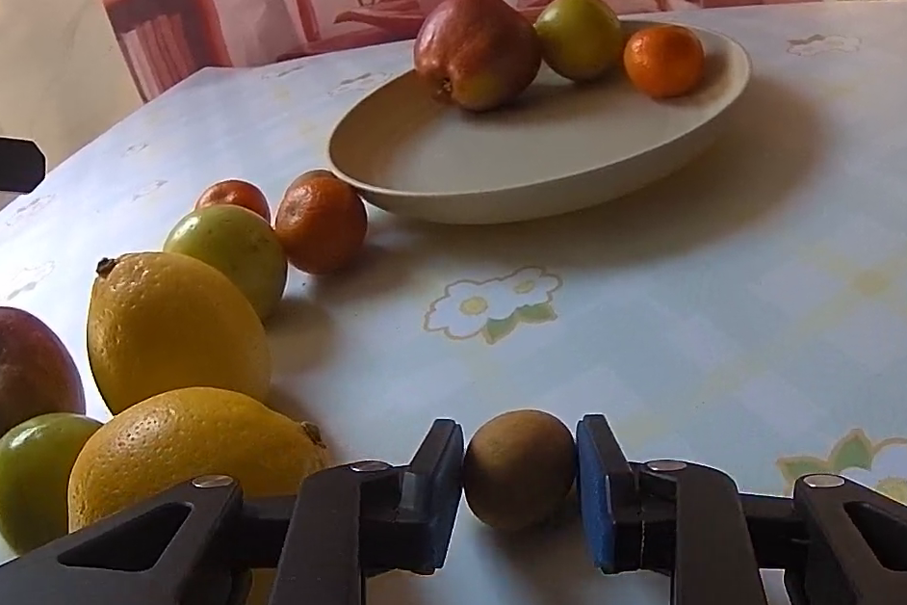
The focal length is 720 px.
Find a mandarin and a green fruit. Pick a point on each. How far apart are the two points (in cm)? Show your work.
Mandarin: at (663, 62), depth: about 32.4 cm
Green fruit: at (579, 36), depth: about 35.6 cm
Gap across the image: about 4.3 cm
Depth gap = 35.6 - 32.4 = 3.2 cm
Total distance = sqrt(gap across the image^2 + depth gap^2) = sqrt(4.3^2 + 3.2^2) = 5.4 cm
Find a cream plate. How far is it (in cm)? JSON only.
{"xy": [553, 195], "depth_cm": 24.6}
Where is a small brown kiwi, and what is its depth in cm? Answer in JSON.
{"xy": [521, 471], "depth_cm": 13.0}
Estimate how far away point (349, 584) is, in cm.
6.7
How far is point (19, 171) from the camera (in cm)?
20.0
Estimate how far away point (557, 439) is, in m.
0.13
